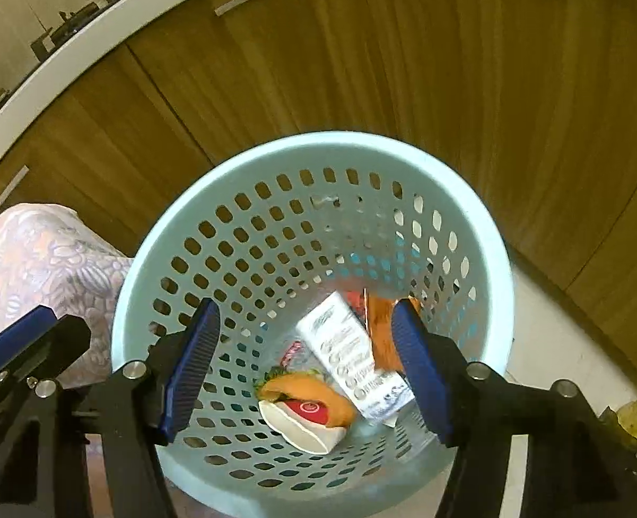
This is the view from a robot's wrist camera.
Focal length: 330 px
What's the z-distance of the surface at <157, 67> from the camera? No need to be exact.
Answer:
Around 0.36 m
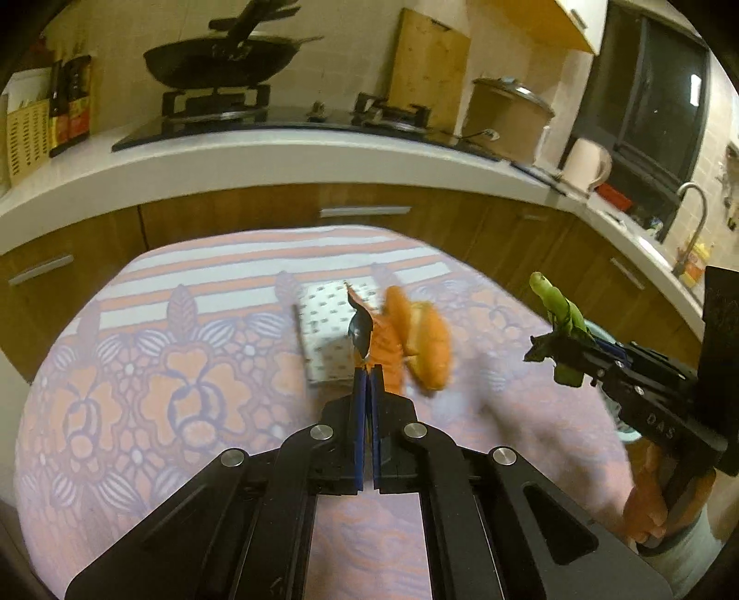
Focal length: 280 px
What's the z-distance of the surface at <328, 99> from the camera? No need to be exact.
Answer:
Around 0.71 m
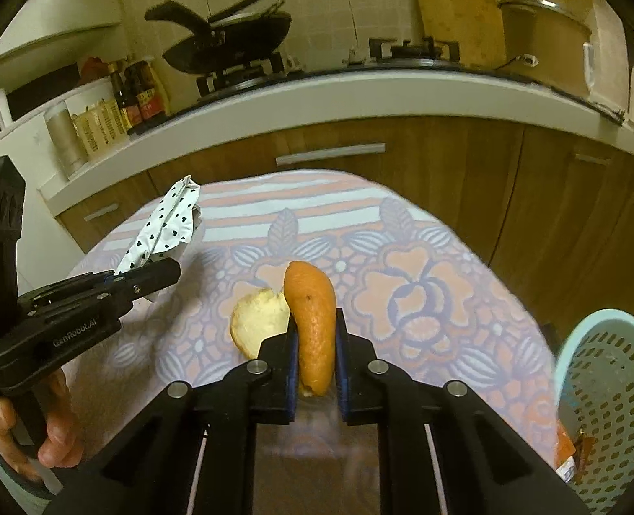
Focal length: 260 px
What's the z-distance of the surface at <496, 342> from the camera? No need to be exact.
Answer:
Around 0.12 m
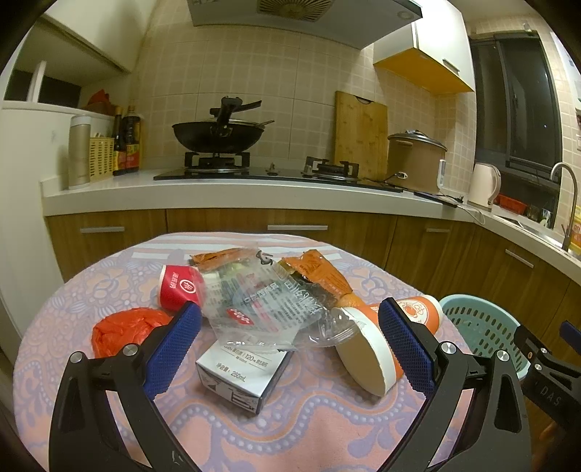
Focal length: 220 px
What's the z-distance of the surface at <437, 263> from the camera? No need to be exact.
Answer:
Around 0.71 m
